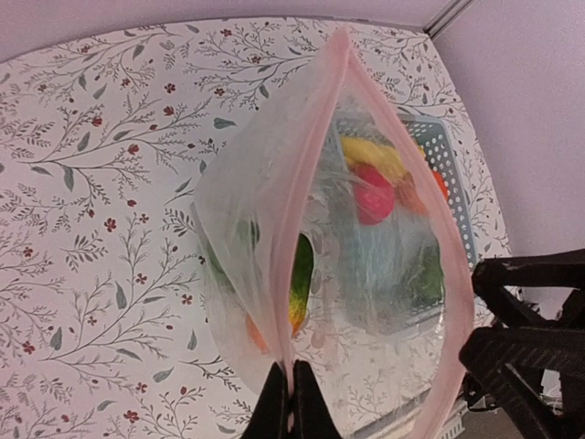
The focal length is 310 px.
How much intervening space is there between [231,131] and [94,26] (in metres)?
0.31

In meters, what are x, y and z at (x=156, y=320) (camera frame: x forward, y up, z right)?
(0.344, -0.129, -0.163)

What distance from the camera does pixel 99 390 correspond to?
0.985 feet

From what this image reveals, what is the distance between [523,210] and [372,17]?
54.6 cm

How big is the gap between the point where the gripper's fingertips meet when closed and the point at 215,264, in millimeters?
302

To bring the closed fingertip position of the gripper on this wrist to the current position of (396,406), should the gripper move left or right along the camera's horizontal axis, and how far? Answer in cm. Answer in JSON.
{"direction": "right", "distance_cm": 16.1}

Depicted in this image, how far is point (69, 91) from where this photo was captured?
14.15 inches

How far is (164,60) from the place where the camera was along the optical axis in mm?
413

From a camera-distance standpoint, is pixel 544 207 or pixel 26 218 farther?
pixel 544 207

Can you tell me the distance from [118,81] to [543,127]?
786 mm

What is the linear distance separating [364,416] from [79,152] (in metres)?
0.55

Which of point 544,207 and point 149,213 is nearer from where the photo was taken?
point 149,213

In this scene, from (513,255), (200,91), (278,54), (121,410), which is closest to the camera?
(121,410)

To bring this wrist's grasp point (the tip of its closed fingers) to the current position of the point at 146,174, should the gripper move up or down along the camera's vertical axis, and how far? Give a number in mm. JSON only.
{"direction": "up", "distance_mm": 106}

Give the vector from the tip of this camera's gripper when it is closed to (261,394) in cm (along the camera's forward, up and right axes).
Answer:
(-2.1, 0.5, -0.8)

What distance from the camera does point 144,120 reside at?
1.274 feet

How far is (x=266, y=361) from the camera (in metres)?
0.36

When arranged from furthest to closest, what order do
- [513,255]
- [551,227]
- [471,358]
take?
[513,255] > [551,227] > [471,358]

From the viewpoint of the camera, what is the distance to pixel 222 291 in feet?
1.23

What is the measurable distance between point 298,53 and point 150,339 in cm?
49.4

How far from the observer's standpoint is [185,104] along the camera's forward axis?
0.41m

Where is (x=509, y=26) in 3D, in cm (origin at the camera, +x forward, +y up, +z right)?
(46.8, 40.8, 47.4)

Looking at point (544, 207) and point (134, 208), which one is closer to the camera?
point (134, 208)

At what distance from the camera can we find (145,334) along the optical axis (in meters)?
0.34

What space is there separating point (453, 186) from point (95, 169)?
1.710ft

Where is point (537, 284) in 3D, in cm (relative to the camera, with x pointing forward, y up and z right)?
(10.2, -3.0, 10.6)

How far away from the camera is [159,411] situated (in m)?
0.32
